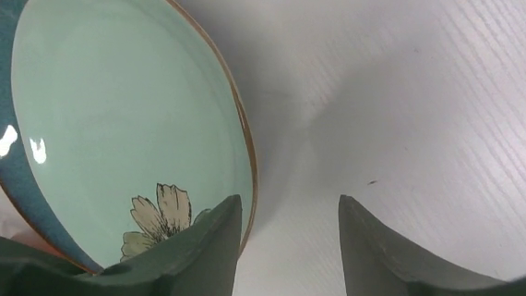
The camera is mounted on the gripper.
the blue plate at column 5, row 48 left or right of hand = left
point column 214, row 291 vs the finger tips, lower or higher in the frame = lower
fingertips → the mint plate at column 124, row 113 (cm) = 14.8
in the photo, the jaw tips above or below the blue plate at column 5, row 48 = below
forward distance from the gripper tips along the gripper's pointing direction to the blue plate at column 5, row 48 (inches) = 5.0
